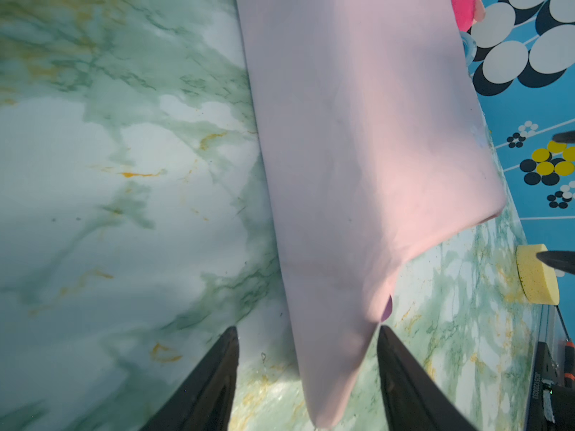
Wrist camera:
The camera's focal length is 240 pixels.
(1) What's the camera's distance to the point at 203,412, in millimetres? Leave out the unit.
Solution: 70
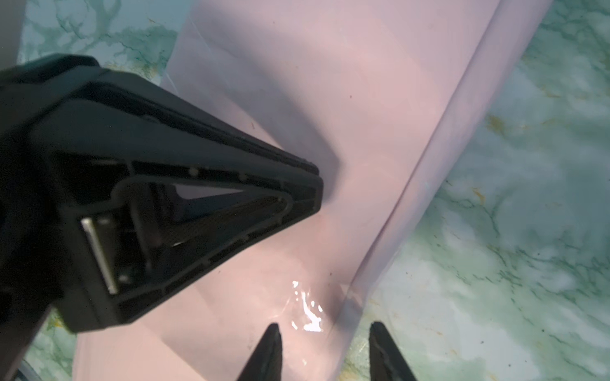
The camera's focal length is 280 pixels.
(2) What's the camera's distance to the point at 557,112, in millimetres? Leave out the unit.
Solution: 147
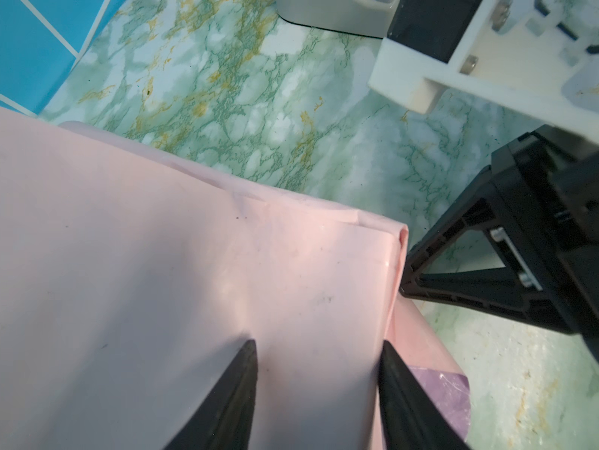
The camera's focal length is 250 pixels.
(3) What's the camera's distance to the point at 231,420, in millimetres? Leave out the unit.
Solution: 71
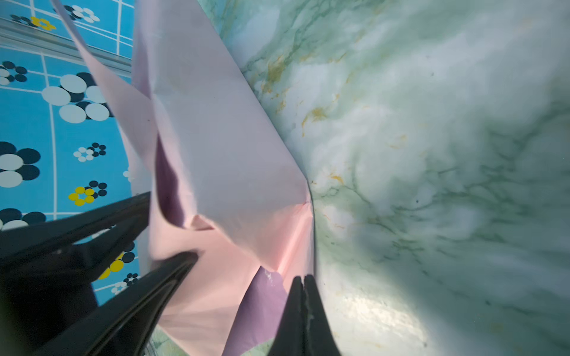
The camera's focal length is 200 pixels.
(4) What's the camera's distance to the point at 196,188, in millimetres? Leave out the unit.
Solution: 84
